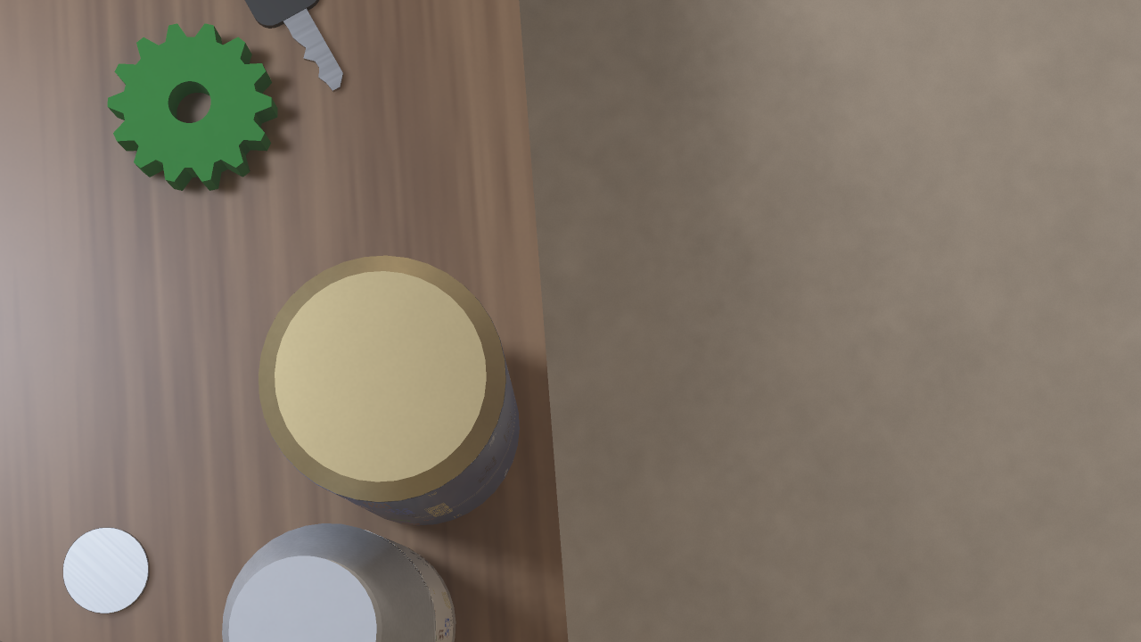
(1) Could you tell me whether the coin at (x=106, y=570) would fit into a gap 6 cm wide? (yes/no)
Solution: yes
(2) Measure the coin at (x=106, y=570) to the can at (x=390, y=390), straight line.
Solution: 16 cm
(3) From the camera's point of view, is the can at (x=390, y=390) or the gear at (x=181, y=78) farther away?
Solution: the gear
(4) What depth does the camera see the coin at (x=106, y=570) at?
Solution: 60 cm
